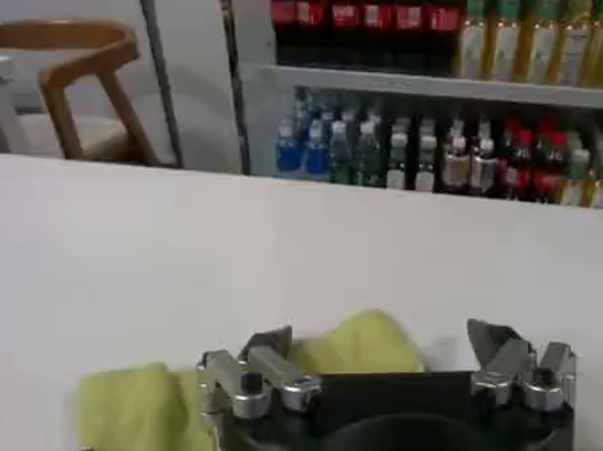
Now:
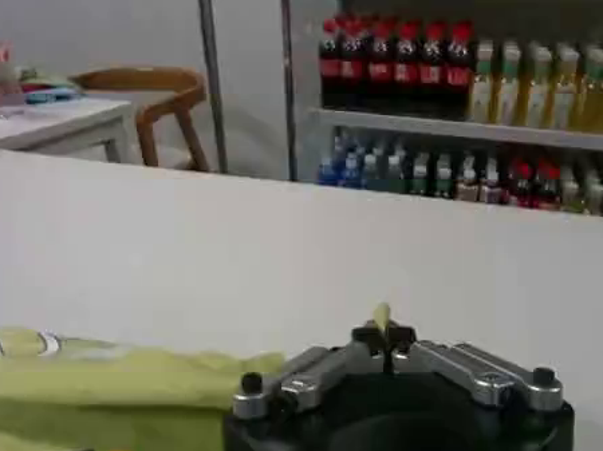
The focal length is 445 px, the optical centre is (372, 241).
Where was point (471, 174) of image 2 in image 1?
[460, 143]
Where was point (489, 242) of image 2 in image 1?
[529, 280]
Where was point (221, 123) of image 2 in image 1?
[168, 88]
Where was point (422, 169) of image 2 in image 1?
[402, 137]
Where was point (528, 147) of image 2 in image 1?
[527, 108]
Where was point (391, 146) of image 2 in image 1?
[364, 110]
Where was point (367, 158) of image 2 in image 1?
[335, 126]
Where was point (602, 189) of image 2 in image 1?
out of view
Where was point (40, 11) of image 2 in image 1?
out of view
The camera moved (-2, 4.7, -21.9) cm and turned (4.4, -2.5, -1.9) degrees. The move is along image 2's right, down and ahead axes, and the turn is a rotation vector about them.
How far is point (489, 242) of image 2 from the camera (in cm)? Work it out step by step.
Match in image 1: (529, 280)
Lens distortion: small
With the camera's turn undone = (529, 280) rotated by (-4.4, 2.5, 1.9) degrees = (551, 321)
Disparity in y = 321 - 242 = 79 px
Pixels from centre = 321 - 241 = 80 px
Depth = (focal length * move down - pixels from centre * move ahead) / disparity = (445 * 4.7 - 80 * (-21.9)) / 79 = (2091.5 - (-1752)) / 79 = 3843.5 / 79 = 48.7 cm
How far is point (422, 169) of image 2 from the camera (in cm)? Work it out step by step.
Match in image 1: (402, 137)
Lens distortion: small
With the camera's turn undone = (402, 137) rotated by (-4.4, 2.5, 1.9) degrees = (424, 173)
Disparity in y = 173 - 169 = 4 px, too small to triangulate
Estimated depth ≈ 133.5 cm
